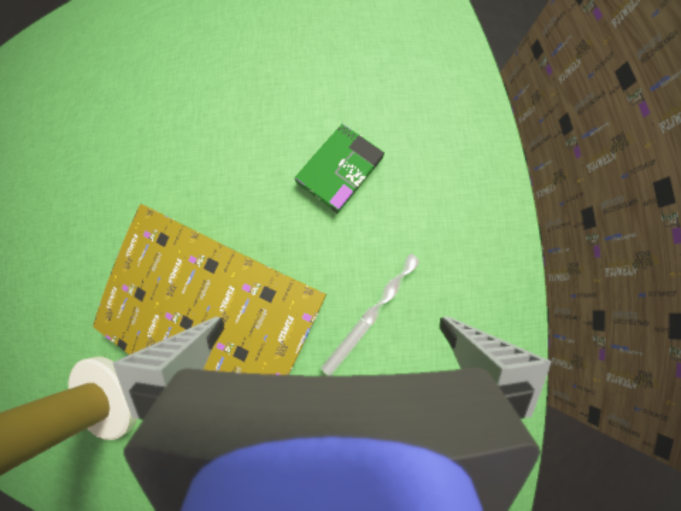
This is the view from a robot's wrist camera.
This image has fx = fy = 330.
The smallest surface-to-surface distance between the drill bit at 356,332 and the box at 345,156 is 7.1 cm.
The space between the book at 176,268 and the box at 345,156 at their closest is 6.7 cm.
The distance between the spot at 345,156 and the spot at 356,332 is 15.1 cm.
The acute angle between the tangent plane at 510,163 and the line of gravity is 90°.
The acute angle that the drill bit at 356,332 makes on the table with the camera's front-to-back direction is 36°.
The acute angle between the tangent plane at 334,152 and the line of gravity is 90°.
